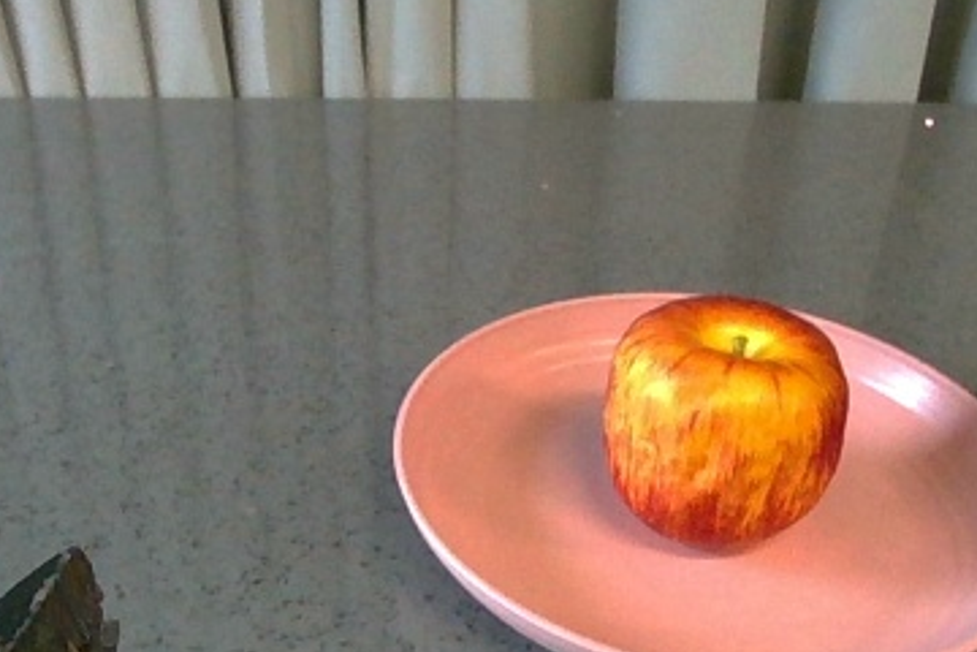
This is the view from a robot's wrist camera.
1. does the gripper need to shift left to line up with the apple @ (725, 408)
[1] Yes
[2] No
[2]
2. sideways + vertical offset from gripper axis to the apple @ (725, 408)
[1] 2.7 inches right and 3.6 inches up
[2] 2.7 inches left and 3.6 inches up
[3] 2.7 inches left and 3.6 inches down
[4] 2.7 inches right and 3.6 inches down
[4]
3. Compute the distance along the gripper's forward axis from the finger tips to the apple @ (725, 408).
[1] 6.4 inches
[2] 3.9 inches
[1]
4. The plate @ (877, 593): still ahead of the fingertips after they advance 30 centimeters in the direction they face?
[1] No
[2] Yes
[1]
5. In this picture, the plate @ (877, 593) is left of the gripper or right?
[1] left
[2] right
[2]
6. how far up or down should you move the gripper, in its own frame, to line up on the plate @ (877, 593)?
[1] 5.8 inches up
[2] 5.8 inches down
[2]
